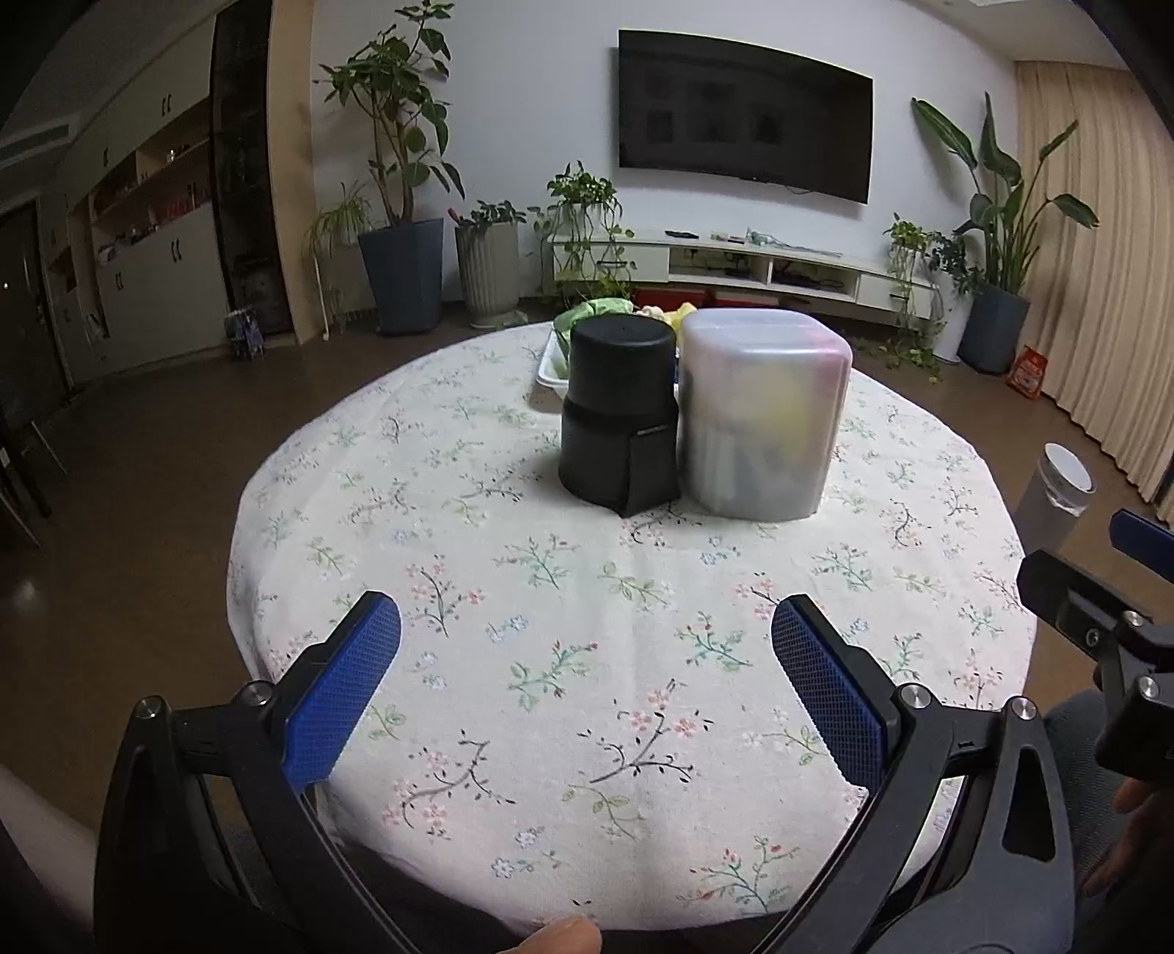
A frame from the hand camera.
- Which half of the frame is the worse place to drop a tool that must not touch the frosted translucent bin at pixel x=764, y=412, right or left? Format: JSON
- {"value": "right"}
- After a top-bottom mirror of this image, would the frosted translucent bin at pixel x=764, y=412 sit in the right or left half? Format: JSON
- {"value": "right"}
